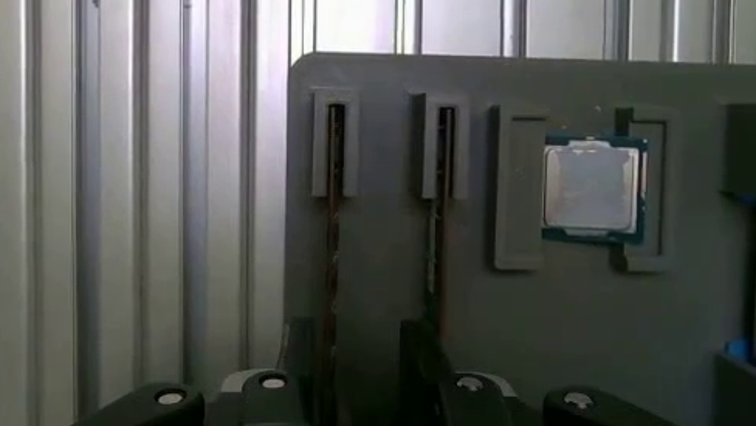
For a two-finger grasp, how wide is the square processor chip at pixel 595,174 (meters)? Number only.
0.034
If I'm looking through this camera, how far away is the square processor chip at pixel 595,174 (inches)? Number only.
8.4
